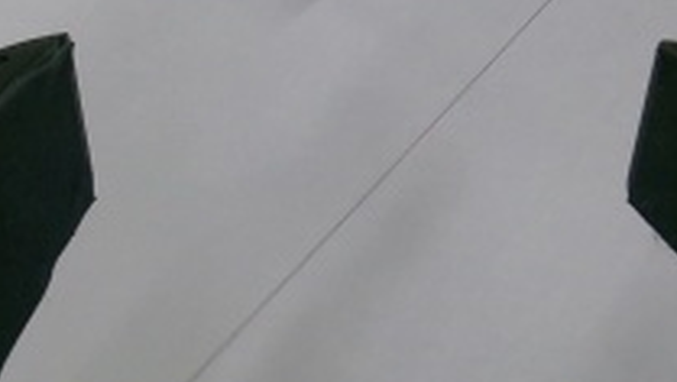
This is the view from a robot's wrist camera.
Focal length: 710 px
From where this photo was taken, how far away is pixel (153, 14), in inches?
8.7 inches

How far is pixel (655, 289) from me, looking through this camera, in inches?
7.4 inches

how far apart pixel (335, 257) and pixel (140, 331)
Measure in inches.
2.2 inches

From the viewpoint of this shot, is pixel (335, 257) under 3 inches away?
no

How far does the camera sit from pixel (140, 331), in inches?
7.3 inches

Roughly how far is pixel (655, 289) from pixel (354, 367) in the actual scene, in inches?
3.2 inches

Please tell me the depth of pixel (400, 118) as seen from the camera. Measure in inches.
8.2 inches

